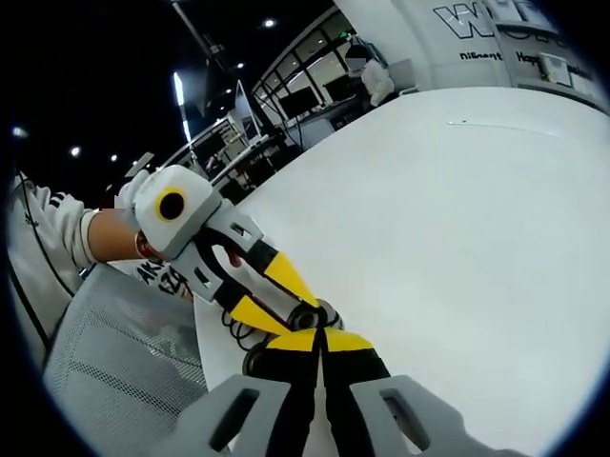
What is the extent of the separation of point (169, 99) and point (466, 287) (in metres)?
4.350

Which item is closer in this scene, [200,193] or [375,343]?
[375,343]

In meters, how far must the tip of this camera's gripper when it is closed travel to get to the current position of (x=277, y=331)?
0.030

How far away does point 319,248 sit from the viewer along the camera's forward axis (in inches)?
8.89

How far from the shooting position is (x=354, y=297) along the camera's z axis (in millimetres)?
155

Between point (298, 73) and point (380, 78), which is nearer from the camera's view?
point (380, 78)

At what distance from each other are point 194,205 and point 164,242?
4.2 centimetres

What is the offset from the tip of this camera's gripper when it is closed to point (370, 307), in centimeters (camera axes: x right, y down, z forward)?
(3.8, -0.6, 1.4)

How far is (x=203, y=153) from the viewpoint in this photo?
9.908 ft

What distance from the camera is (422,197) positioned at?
197mm

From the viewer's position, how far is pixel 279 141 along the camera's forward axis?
73.7 centimetres

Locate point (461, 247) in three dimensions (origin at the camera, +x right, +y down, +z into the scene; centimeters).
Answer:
(11.9, 1.1, 13.0)

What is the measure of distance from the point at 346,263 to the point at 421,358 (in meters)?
0.113

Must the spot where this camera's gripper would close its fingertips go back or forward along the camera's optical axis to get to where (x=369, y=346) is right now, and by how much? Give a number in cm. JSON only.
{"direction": "back", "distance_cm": 4.6}

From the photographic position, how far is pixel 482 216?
0.442ft

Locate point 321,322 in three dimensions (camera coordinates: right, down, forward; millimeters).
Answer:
(6, 61, 129)

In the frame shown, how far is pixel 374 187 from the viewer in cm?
26.4

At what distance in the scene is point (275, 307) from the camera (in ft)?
0.623

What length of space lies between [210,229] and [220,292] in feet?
0.207

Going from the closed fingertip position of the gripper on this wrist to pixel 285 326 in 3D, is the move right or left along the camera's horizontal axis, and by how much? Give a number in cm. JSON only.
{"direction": "left", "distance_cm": 2.4}

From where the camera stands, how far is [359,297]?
0.498ft

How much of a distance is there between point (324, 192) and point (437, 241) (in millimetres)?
212

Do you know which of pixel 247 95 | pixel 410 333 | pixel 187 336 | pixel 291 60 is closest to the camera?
pixel 410 333

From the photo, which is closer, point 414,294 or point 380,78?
point 414,294

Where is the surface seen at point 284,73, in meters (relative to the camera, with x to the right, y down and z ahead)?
(-0.644, -3.565, 3.424)

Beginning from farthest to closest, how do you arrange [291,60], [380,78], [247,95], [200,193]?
[291,60]
[380,78]
[247,95]
[200,193]

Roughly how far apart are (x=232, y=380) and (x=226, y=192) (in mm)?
3805
